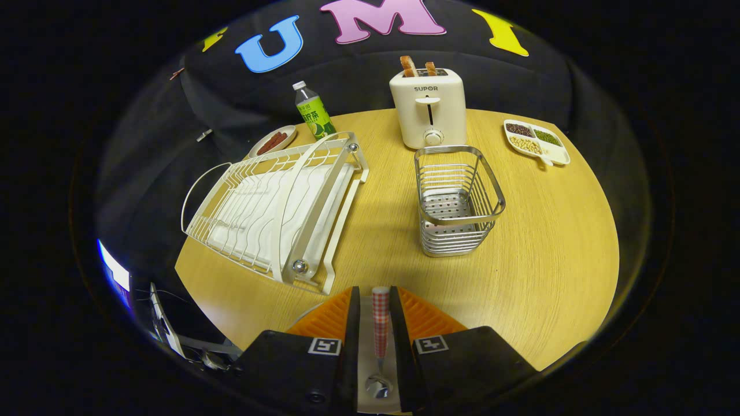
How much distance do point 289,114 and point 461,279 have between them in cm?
89.6

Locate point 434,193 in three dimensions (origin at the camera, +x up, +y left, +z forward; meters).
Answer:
(0.038, -0.088, 0.270)

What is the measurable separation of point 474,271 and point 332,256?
178mm

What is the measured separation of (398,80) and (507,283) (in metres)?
0.37

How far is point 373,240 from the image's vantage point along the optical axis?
0.26m

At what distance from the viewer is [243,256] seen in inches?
11.42

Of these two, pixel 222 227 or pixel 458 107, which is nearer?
pixel 458 107

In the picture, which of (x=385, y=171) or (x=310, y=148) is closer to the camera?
(x=310, y=148)

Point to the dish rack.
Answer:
(277,208)

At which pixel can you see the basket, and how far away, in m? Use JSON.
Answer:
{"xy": [457, 199], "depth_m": 0.253}

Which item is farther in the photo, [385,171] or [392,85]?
[385,171]

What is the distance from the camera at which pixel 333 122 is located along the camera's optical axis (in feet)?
1.80

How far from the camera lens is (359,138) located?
1.432 feet

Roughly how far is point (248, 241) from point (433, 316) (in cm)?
36.0

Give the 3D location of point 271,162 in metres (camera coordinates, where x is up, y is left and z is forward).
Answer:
(0.187, 0.318, 0.499)

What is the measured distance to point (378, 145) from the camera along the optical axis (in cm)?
39.7

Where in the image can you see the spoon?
[380, 323]

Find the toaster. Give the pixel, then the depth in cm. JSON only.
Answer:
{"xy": [428, 107], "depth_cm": 24.1}

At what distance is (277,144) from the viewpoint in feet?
1.74

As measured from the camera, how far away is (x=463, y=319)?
0.16 meters

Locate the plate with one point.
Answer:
(370, 358)

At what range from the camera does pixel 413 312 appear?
10.3cm
